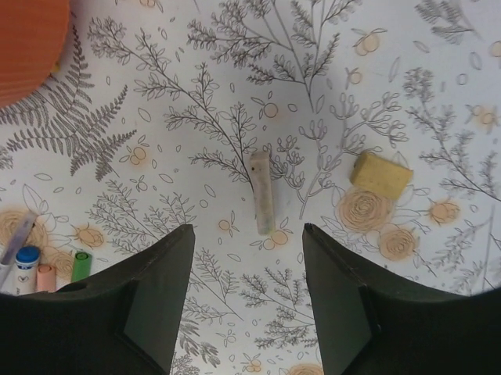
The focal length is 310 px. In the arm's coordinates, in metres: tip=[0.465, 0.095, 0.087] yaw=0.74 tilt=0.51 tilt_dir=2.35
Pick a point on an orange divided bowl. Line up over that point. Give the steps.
Orange divided bowl: pixel (34, 25)
Going straight down, the gripper lands at: (250, 191)
Gap right in the image ≈ -0.098 m
Gap up in the image ≈ 0.093 m
Image right, in the arm's axes = (cos(yaw), sin(yaw)) = (cos(0.74), sin(0.74)) = (0.738, 0.674)
Image up, in the arm's axes = (-sin(yaw), cos(yaw)) = (-0.674, 0.738)
Move = gap right * image right + gap up * image up = -0.098 * (0.738, 0.674) + 0.093 * (-0.674, 0.738) = (-0.135, 0.003) m
Target = tip + move = (0.465, 0.095) + (-0.135, 0.003) = (0.330, 0.098) m
Length of the move = sqrt((-0.135)^2 + 0.003^2) = 0.135 m
Lined up before the move (within 0.02 m)? 0.135 >= 0.02, so no
